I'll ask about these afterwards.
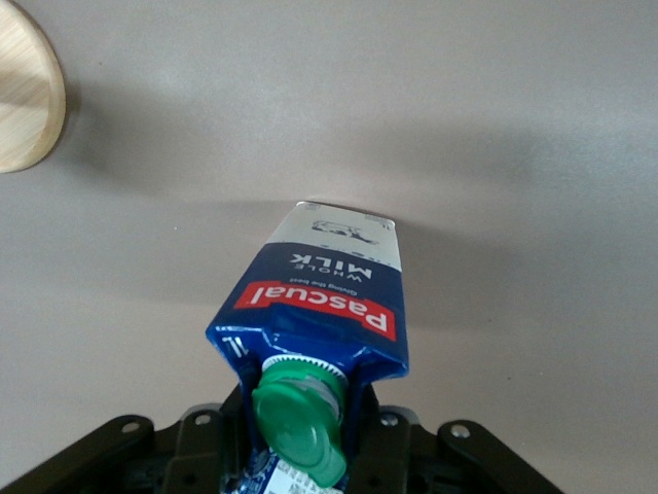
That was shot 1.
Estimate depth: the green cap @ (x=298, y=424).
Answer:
roughly 0.118 m
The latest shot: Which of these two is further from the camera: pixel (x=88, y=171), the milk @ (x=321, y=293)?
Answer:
pixel (x=88, y=171)
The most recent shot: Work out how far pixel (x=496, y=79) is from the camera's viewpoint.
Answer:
roughly 0.274 m
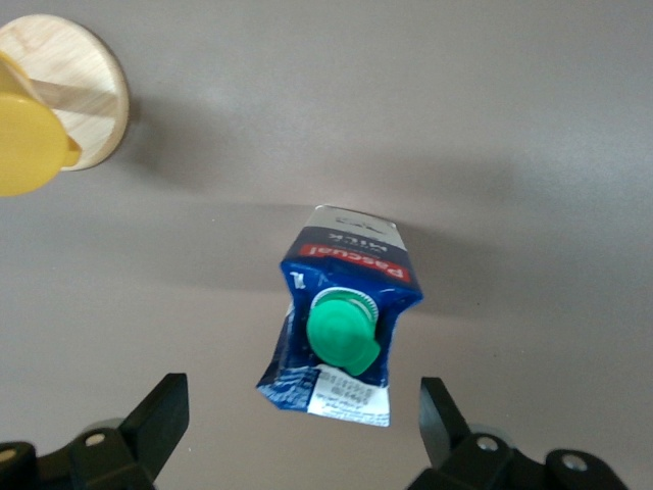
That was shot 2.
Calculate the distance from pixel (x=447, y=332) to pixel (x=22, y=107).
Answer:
roughly 0.371 m
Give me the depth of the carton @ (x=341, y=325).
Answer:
roughly 0.176 m
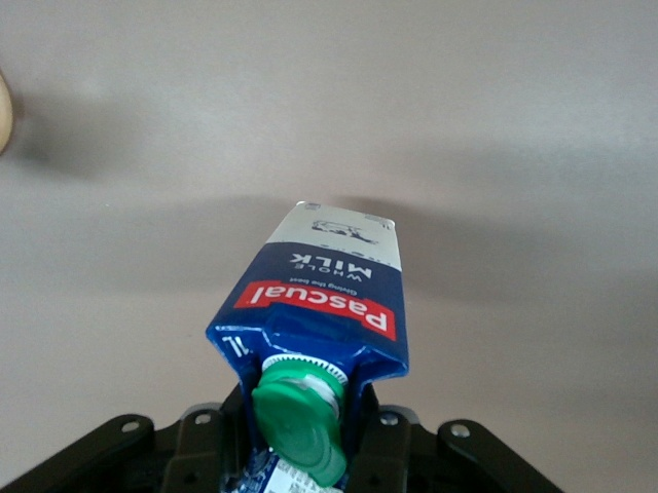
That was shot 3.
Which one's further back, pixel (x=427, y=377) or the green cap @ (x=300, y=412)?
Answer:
pixel (x=427, y=377)
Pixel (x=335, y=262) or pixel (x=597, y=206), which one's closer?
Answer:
pixel (x=335, y=262)
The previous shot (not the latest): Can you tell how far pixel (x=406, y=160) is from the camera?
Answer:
roughly 0.353 m
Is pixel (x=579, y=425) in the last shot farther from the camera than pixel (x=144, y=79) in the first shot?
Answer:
yes
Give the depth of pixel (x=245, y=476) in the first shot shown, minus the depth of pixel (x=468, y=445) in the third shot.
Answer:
0.027 m
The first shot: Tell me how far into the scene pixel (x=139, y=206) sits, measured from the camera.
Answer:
roughly 0.320 m
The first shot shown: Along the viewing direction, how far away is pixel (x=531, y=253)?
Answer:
roughly 0.307 m
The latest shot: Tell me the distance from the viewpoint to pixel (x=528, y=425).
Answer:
roughly 0.450 m
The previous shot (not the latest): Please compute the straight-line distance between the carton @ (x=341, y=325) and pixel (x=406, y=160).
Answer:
roughly 0.219 m
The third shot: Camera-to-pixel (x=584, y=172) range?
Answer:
roughly 0.376 m
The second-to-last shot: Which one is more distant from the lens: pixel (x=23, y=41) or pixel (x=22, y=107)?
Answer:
pixel (x=23, y=41)
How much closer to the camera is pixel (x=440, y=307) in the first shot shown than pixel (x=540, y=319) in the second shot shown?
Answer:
0.054 m
